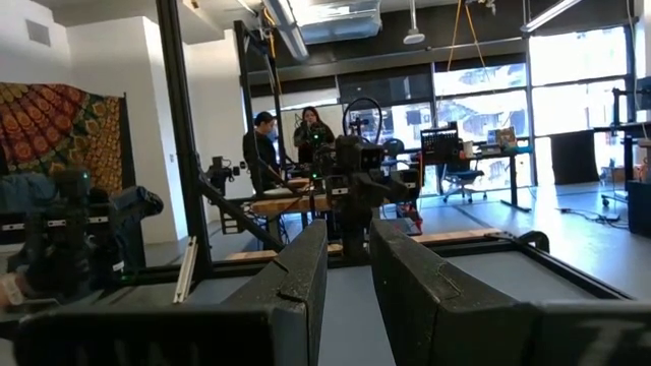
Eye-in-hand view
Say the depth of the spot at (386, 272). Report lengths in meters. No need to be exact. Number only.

0.09

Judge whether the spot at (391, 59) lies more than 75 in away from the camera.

yes

